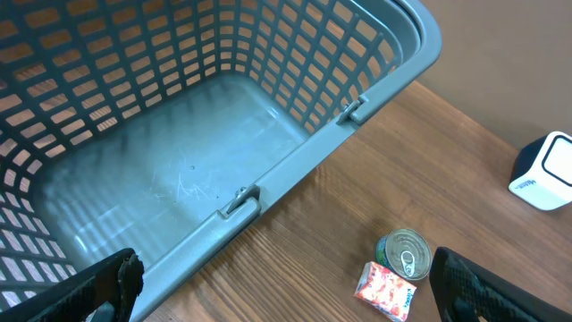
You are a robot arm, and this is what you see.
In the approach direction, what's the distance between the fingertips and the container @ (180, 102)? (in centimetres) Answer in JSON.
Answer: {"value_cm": 38.7}
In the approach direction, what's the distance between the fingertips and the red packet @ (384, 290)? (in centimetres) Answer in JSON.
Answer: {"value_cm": 20.7}
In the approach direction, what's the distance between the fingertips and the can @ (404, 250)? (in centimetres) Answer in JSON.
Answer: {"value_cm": 25.6}
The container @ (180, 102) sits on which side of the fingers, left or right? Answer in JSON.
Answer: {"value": "left"}
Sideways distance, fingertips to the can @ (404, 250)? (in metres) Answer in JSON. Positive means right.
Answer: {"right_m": 0.175}
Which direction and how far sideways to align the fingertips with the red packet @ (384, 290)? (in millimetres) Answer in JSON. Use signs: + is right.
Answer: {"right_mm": 135}
